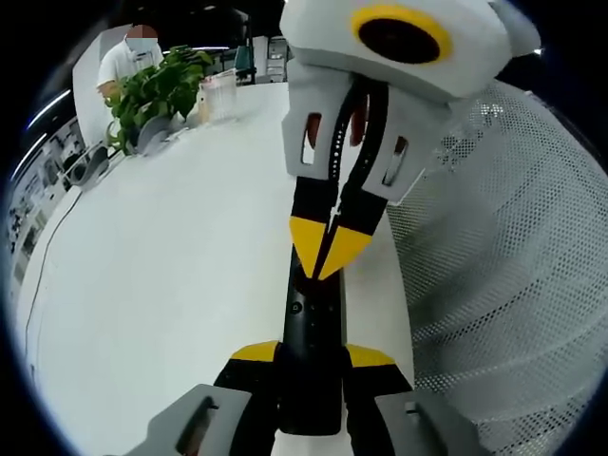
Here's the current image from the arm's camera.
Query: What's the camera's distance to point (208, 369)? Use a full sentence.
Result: Relative to the camera, point (208, 369) sits at a depth of 10.7 cm.
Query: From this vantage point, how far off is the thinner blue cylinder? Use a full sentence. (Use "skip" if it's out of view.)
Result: skip
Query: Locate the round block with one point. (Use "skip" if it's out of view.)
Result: skip
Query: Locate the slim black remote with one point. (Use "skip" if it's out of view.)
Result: (310, 324)
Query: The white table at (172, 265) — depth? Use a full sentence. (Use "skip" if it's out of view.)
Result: The white table at (172, 265) appears at a camera distance of 15.5 cm.
